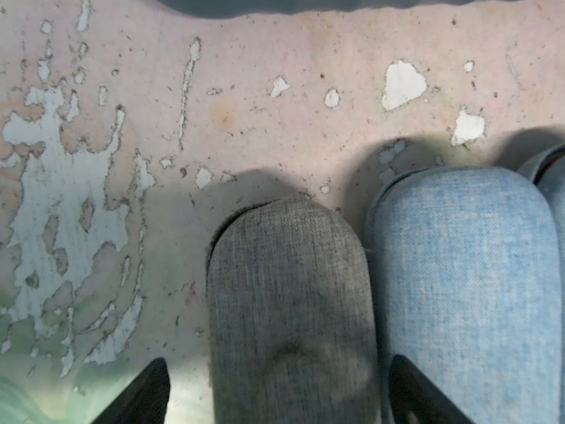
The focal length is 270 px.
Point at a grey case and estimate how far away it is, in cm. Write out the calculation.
Position in the image: (289, 303)
Edges: (209, 321), (372, 312)
Apparent span = sqrt((372 - 209)^2 + (321 - 312)^2) = 163 px
True span: about 5.6 cm
Distance = focal length * true span / apparent span = 270 * 5.6 / 163 = 9.3 cm
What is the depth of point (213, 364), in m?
0.093
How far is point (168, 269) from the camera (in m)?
0.115
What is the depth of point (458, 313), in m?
0.088
